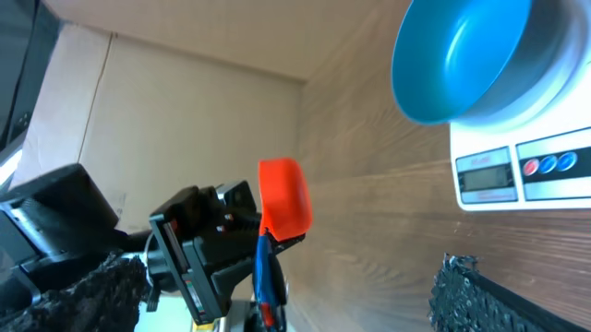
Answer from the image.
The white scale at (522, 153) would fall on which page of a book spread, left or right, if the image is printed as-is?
right
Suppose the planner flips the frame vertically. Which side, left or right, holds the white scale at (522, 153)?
right
